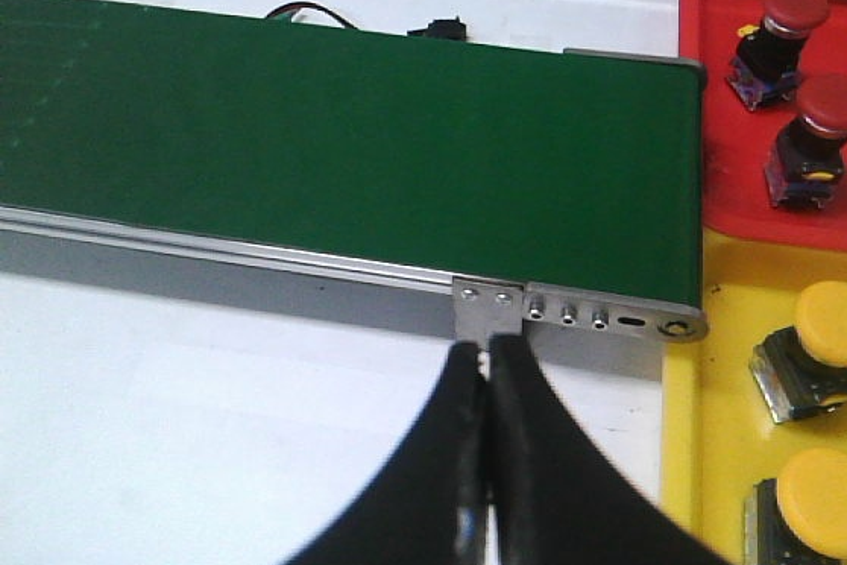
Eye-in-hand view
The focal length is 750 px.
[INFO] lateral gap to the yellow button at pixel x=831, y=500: Right by 0.120m.
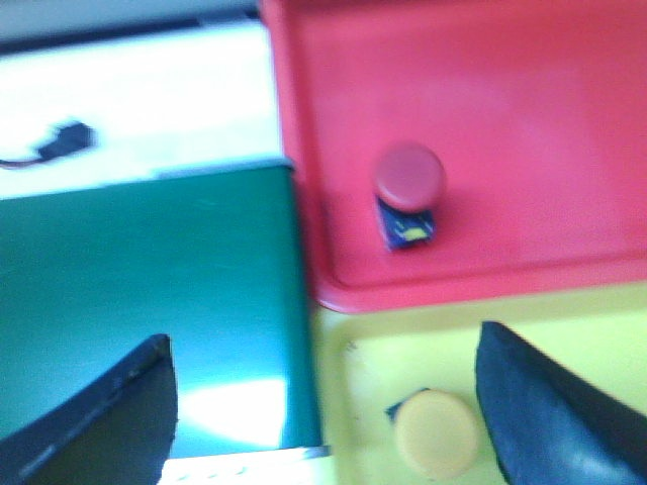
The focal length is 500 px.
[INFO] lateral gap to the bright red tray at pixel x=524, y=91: Right by 0.144m.
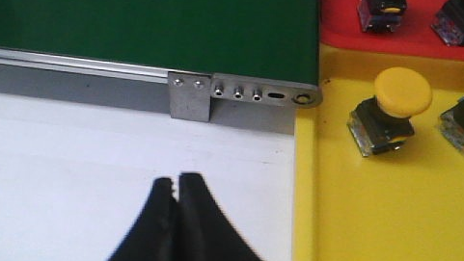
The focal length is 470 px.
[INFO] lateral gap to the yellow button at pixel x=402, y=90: Right by 0.150m.
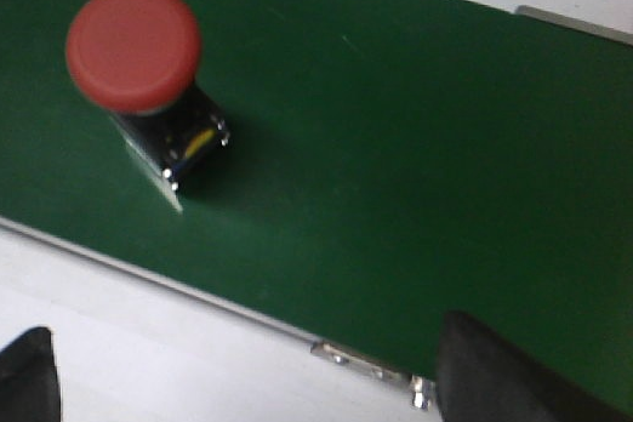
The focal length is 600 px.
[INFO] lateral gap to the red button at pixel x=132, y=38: Left by 0.032m.
